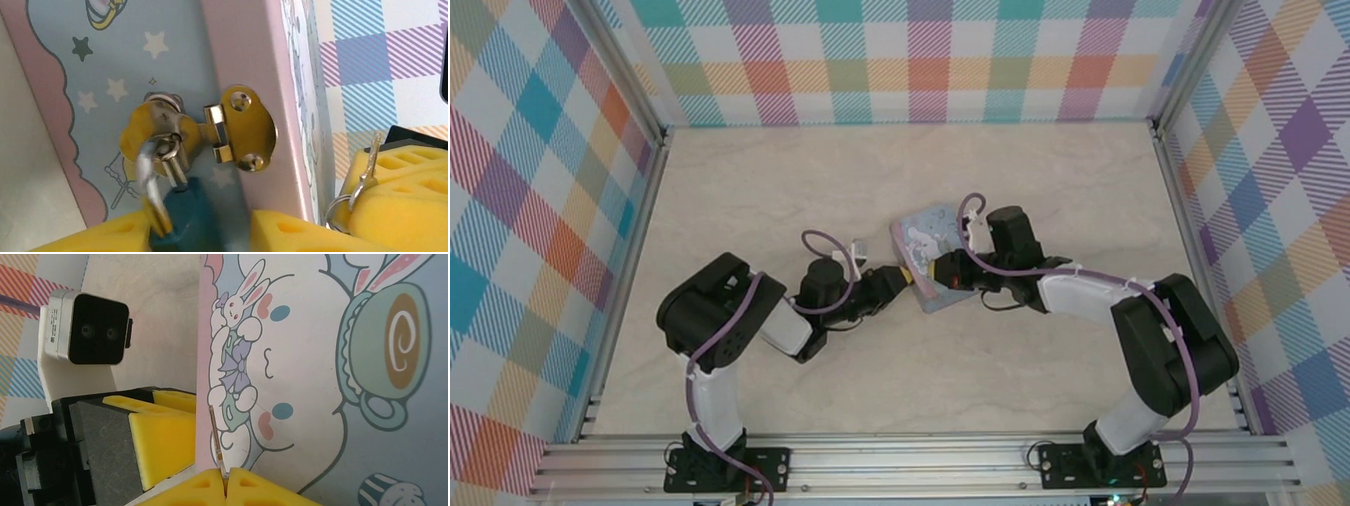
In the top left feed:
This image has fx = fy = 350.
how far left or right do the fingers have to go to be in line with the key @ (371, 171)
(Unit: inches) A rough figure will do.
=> Right: 2 inches.
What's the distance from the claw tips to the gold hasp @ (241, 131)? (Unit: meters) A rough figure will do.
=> Approximately 0.03 meters.
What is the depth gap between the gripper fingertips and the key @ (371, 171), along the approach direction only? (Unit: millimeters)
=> Approximately 25 millimeters.
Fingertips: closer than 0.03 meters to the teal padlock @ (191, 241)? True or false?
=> True.
